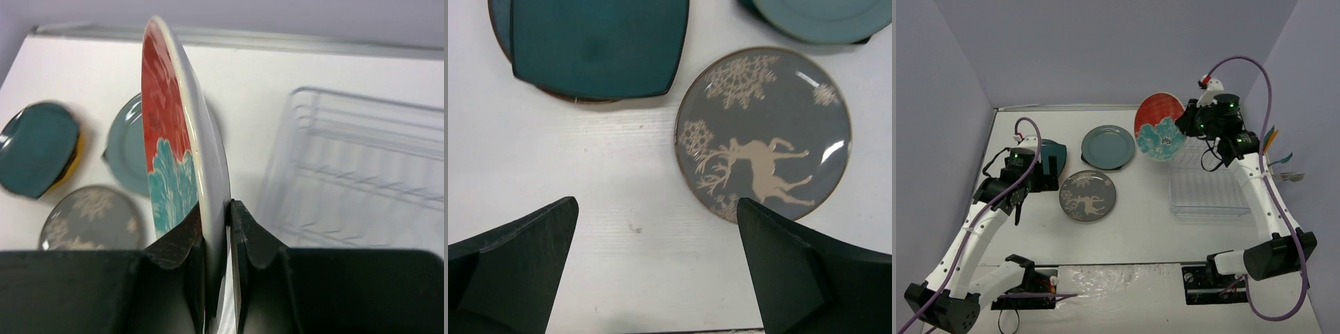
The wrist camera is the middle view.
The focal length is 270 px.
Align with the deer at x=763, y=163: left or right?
right

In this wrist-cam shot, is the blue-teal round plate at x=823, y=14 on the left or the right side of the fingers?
right

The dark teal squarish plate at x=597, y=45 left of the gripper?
yep

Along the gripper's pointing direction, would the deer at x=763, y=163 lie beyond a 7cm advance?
yep

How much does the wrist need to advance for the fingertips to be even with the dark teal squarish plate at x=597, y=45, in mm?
200mm

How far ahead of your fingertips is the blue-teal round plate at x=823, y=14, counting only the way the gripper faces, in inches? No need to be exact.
10in

